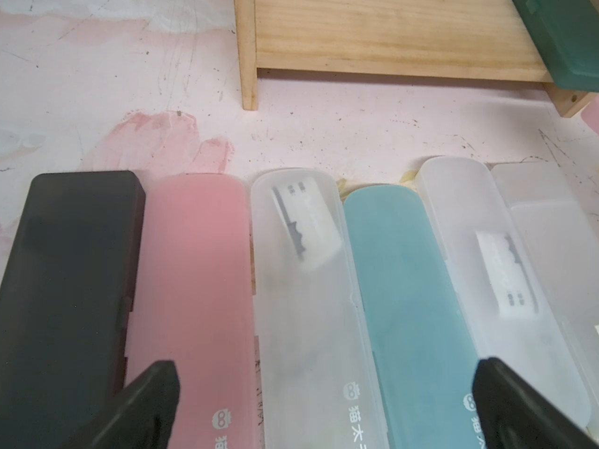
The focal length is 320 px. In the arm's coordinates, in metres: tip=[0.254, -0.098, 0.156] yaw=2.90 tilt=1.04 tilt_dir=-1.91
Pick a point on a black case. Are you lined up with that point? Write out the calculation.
Black case: at (49, 375)
Going straight down, the gripper lands at: (297, 395)
Error right in the picture ≈ -0.141 m
Error up in the picture ≈ 0.009 m
Picture right, in the arm's axes = (cos(yaw), sin(yaw)) = (cos(2.90), sin(2.90)) = (-0.971, 0.239)
Picture up, in the arm's axes = (-sin(yaw), cos(yaw)) = (-0.239, -0.971)
Move = error right · picture right + error up · picture up = -0.141 · (-0.971, 0.239) + 0.009 · (-0.239, -0.971) = (0.135, -0.042) m
New position = tip + move = (0.254, -0.098) + (0.135, -0.042) = (0.389, -0.140) m
Length of the move = √(0.135² + (-0.042)²) = 0.141 m
Lined up (within 0.02 m)? 0.141 ≥ 0.02, so no
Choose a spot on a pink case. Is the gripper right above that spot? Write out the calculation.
Pink case: at (193, 310)
Going straight down, the gripper lands at: (297, 395)
Error right in the picture ≈ -0.071 m
Error up in the picture ≈ 0.046 m
Picture right, in the arm's axes = (cos(yaw), sin(yaw)) = (cos(2.90), sin(2.90)) = (-0.971, 0.239)
Picture up, in the arm's axes = (-sin(yaw), cos(yaw)) = (-0.239, -0.971)
Move = error right · picture right + error up · picture up = -0.071 · (-0.971, 0.239) + 0.046 · (-0.239, -0.971) = (0.058, -0.062) m
New position = tip + move = (0.254, -0.098) + (0.058, -0.062) = (0.312, -0.160) m
Length of the move = √(0.058² + (-0.062)²) = 0.085 m
Lined up (within 0.02 m)? 0.085 ≥ 0.02, so no
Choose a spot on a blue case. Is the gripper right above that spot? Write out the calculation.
Blue case: at (424, 353)
Going straight down, the gripper lands at: (297, 395)
Error right in the picture ≈ 0.090 m
Error up in the picture ≈ 0.024 m
Picture right, in the arm's axes = (cos(yaw), sin(yaw)) = (cos(2.90), sin(2.90)) = (-0.971, 0.239)
Picture up, in the arm's axes = (-sin(yaw), cos(yaw)) = (-0.239, -0.971)
Move = error right · picture right + error up · picture up = 0.090 · (-0.971, 0.239) + 0.024 · (-0.239, -0.971) = (-0.093, -0.002) m
New position = tip + move = (0.254, -0.098) + (-0.093, -0.002) = (0.161, -0.100) m
Length of the move = √((-0.093)² + (-0.002)²) = 0.093 m
Lined up (within 0.02 m)? 0.093 ≥ 0.02, so no
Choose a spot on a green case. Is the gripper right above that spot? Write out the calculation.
Green case: at (583, 56)
Going straight down, the gripper lands at: (297, 395)
Error right in the picture ≈ 0.258 m
Error up in the picture ≈ 0.258 m
Picture right, in the arm's axes = (cos(yaw), sin(yaw)) = (cos(2.90), sin(2.90)) = (-0.971, 0.239)
Picture up, in the arm's axes = (-sin(yaw), cos(yaw)) = (-0.239, -0.971)
Move = error right · picture right + error up · picture up = 0.258 · (-0.971, 0.239) + 0.258 · (-0.239, -0.971) = (-0.312, -0.189) m
New position = tip + move = (0.254, -0.098) + (-0.312, -0.189) = (-0.058, -0.287) m
Length of the move = √((-0.312)² + (-0.189)²) = 0.365 m
Lined up (within 0.02 m)? 0.365 ≥ 0.02, so no
